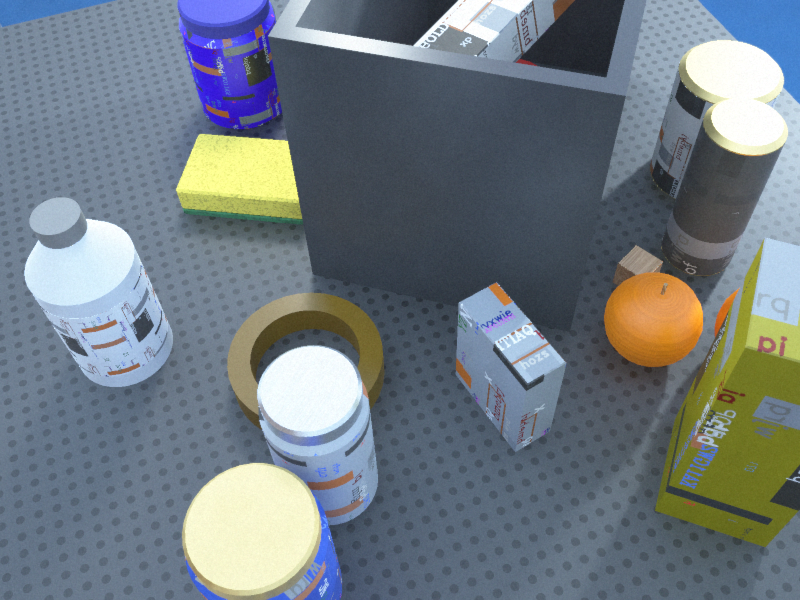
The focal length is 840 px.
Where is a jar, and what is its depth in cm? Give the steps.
Location: (321, 427)
Edges: (270, 452), (370, 418)
Apparent span = sqrt((370 - 270)^2 + (452 - 418)^2) = 106 px
True span: about 5.8 cm
Distance = focal length * true span / apparent span = 840 * 5.8 / 106 = 46.0 cm
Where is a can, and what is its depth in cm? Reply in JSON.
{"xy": [722, 184], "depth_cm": 56.0}
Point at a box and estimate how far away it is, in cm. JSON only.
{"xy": [744, 412], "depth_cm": 41.8}
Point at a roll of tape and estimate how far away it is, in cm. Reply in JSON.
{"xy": [299, 319], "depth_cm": 61.2}
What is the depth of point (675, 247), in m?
0.629
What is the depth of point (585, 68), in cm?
77.8
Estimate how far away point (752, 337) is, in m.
0.381
